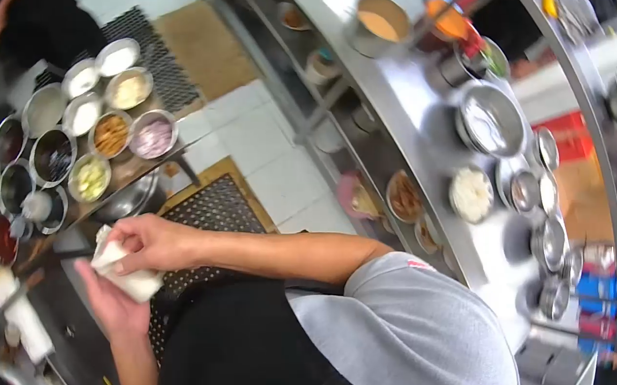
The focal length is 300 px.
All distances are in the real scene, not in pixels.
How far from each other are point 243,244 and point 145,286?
0.523 ft

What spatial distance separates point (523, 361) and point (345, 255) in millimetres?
2324

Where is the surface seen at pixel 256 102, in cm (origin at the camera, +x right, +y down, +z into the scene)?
(-27.7, -49.2, 155.7)

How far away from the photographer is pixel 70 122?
59.7cm

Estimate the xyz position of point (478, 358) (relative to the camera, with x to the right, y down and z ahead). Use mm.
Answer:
(119, 113, 159)

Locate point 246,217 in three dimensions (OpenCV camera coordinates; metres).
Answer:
(-0.317, 0.125, 1.514)

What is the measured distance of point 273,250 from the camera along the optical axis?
0.39 meters

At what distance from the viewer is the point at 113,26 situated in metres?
1.42

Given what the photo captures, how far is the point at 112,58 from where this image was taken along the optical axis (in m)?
0.68

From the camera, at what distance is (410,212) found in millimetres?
1142

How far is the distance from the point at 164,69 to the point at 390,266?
166.8 cm

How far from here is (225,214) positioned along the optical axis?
4.957ft

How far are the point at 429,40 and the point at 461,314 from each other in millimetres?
978

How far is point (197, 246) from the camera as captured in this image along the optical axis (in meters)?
0.35

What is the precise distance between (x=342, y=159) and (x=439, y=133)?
68.0cm

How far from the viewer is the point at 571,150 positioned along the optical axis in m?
1.81

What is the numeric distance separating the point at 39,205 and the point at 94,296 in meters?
0.37

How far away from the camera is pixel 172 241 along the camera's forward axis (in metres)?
0.34
